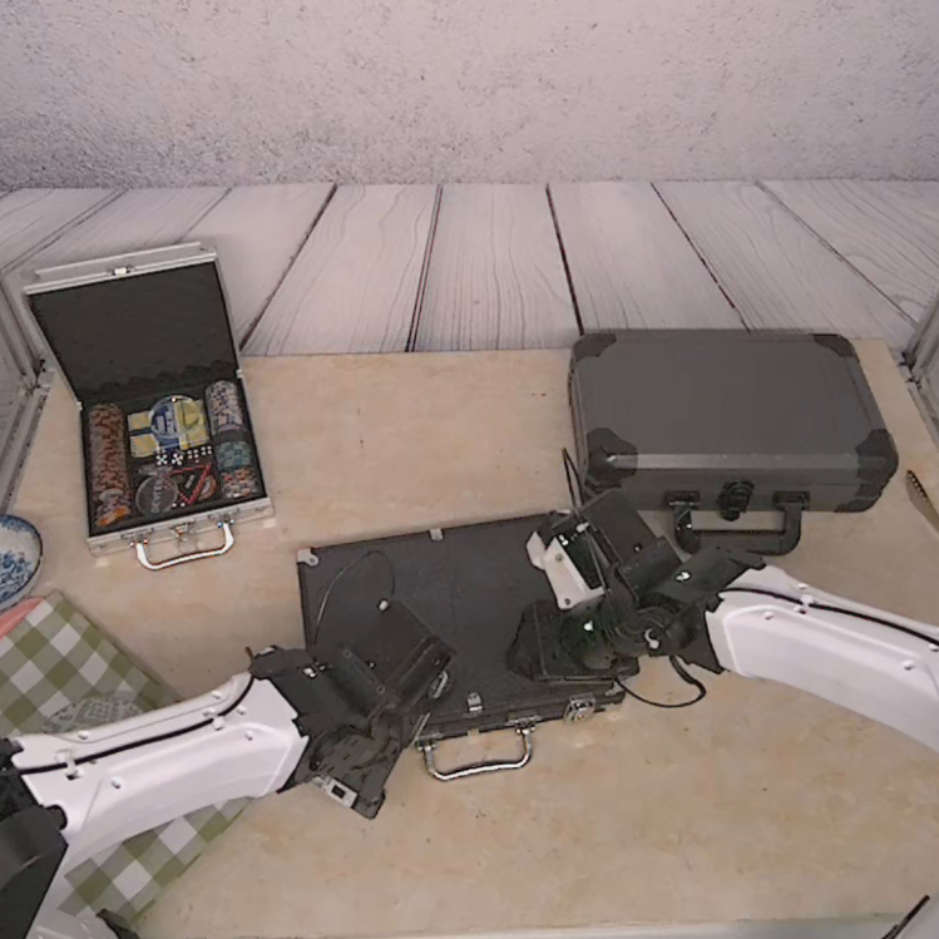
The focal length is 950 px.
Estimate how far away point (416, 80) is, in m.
0.983
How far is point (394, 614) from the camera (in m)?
0.685
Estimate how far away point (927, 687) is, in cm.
49.9
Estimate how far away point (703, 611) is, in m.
0.625
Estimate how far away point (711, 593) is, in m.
0.632
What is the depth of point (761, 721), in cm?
91.8
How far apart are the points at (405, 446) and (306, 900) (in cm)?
51.2
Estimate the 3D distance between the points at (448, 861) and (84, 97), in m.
0.840
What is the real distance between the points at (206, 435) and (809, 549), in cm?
69.7
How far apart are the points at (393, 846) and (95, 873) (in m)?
0.258
